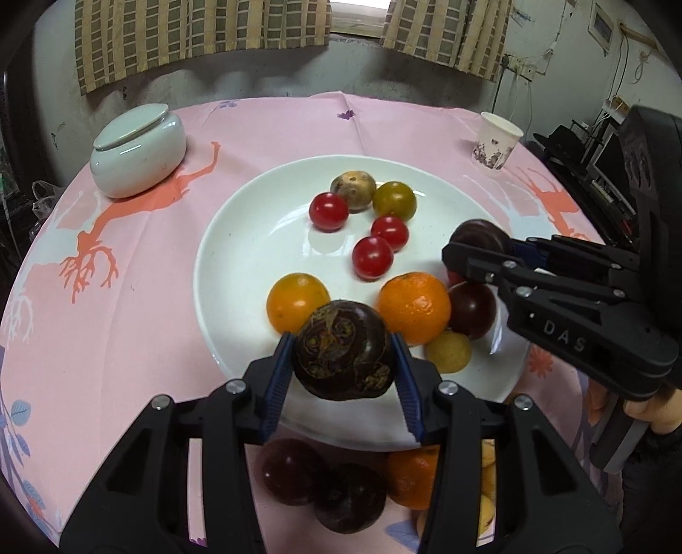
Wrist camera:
How distant is the spot at (437, 232) from the dark purple mangosteen at (341, 354)? Round it. Answer: 0.18 metres.
How distant is the green tomato at (393, 200) from the paper cup at (496, 140)? Round it. Answer: 0.24 metres.
How distant is the white plate at (238, 239) from the brown fruit at (352, 189)? Round it. Answer: 0.10 metres.
